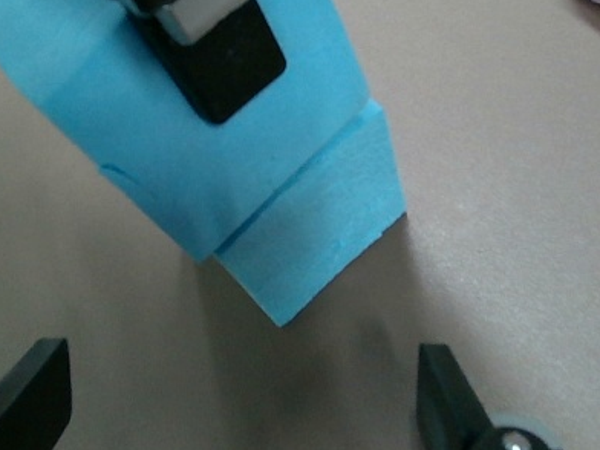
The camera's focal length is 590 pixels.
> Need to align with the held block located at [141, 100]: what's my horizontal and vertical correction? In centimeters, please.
Left 1.8 cm, up 7.3 cm
